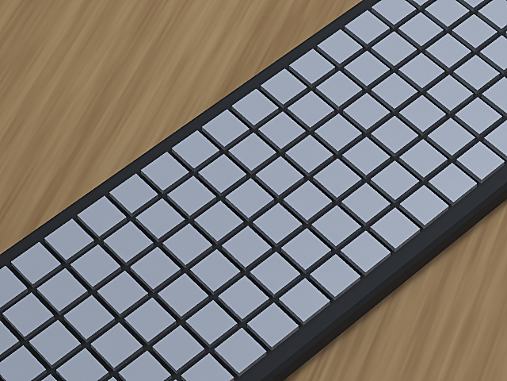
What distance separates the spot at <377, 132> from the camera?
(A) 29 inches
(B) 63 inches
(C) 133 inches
A
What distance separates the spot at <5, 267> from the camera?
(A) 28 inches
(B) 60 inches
A
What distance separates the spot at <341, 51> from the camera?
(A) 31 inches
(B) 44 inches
A
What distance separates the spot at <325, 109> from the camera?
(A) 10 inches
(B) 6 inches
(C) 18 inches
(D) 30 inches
D
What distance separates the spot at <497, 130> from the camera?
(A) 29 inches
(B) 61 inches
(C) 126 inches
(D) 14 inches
A
